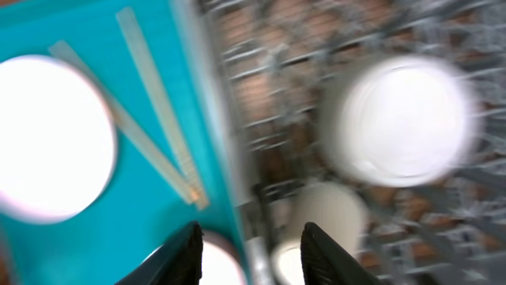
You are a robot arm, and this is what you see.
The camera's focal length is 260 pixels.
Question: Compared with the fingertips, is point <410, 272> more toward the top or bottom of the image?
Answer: Bottom

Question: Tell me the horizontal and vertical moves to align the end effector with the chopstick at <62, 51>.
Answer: Left 22.3cm, up 4.3cm

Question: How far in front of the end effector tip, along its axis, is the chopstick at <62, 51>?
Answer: 24.0cm

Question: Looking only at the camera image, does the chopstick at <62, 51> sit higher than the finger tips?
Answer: Yes

